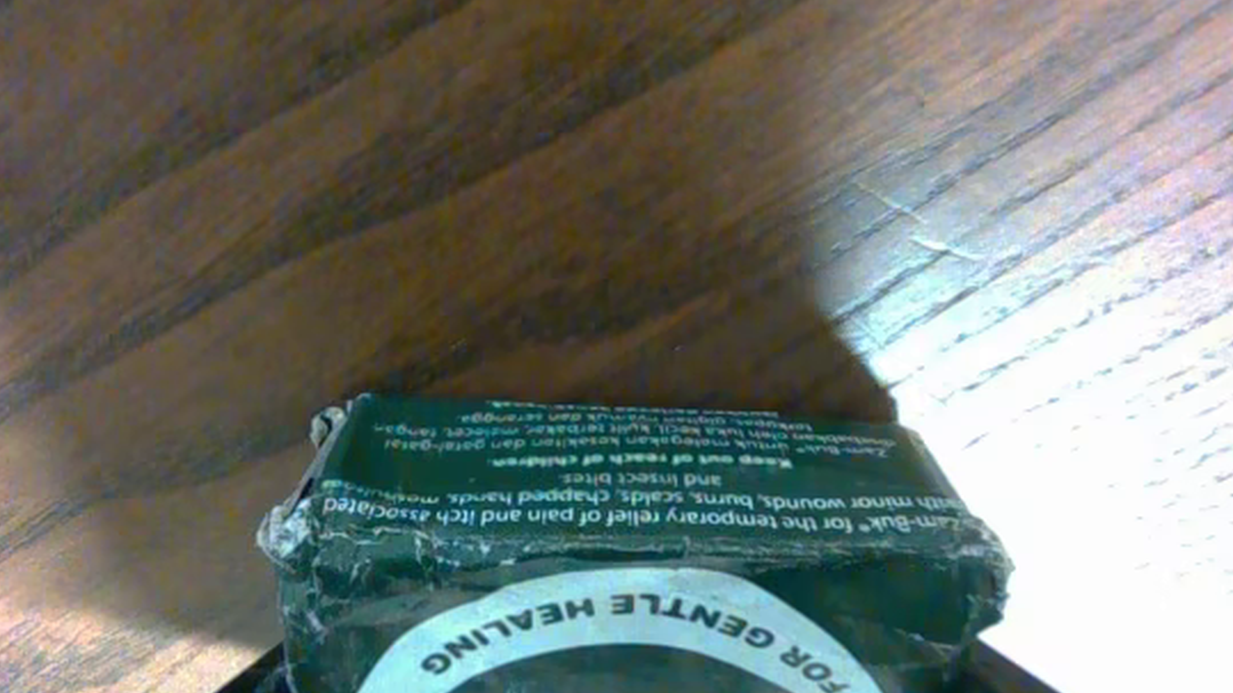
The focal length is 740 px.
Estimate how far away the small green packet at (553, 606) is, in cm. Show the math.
Physical span ≈ 6.1 cm
Edge pixels: (283, 599), (998, 618)
Span in pixels = sqrt((998 - 283)^2 + (618 - 599)^2) = 715 px
Distance from the camera = focal length * physical span / span in pixels = 740 * 6.1 / 715 = 6.3 cm
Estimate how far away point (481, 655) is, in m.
0.063
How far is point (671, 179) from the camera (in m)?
0.072
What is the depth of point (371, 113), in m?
0.069
